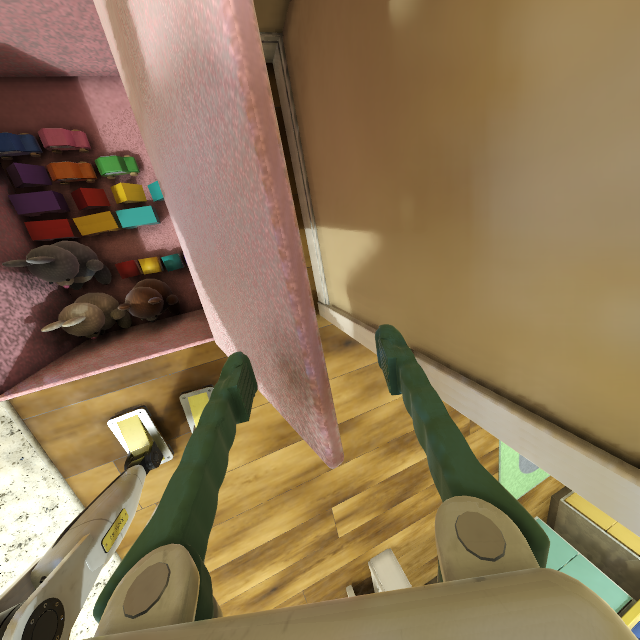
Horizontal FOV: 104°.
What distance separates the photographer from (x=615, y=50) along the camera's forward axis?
16.2cm

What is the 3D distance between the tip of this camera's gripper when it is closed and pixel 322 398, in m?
0.027

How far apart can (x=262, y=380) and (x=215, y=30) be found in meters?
0.244

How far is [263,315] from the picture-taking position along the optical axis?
0.186 metres

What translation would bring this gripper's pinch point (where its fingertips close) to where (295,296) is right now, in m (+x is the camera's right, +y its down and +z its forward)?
(-0.010, -0.041, -0.037)

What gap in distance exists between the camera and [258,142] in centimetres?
11.3

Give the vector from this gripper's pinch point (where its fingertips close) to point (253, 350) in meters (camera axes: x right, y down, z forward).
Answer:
(-0.063, 0.002, 0.073)

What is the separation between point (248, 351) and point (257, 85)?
216 millimetres

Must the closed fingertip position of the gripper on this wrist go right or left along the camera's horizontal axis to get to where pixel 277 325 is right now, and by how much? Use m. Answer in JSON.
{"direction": "left", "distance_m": 0.025}

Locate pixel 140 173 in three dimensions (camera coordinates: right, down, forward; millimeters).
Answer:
(-467, -381, 643)

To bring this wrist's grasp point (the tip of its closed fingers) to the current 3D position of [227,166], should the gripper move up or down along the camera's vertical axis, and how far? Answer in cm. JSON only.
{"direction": "up", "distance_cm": 12.0}

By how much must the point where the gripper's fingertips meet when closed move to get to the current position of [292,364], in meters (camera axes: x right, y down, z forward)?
(-0.015, 0.002, -0.004)

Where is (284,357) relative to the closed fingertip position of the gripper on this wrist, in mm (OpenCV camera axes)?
(-22, -1, 4)

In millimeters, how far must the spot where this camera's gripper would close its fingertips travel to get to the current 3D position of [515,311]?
240

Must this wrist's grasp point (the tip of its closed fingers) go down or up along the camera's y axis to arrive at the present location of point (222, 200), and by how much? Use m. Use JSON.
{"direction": "up", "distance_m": 0.112}

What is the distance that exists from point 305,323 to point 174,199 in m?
0.298

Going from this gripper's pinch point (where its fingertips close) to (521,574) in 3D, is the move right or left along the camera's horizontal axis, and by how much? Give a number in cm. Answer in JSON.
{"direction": "right", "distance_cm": 3.8}

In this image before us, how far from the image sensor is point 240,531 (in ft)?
3.480

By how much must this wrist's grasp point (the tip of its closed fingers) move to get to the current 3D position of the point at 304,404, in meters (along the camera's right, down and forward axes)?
(-0.007, 0.033, 0.004)

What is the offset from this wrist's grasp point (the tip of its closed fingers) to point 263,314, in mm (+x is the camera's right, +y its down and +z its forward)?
(-39, -32, 10)
